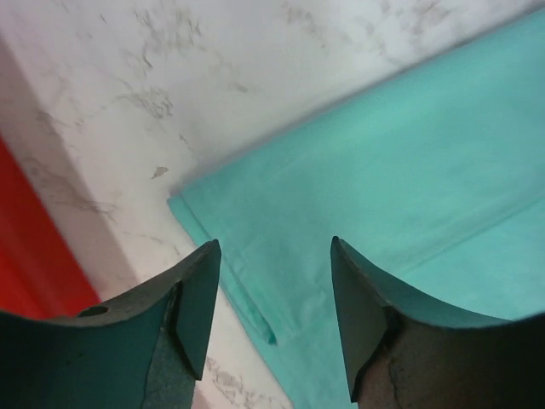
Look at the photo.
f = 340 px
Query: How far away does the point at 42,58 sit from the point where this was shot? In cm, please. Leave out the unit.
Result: 19.7
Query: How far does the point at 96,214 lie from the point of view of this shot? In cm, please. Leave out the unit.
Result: 22.3
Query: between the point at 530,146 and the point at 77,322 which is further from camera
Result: point at 530,146
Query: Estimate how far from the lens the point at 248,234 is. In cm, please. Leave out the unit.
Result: 23.8
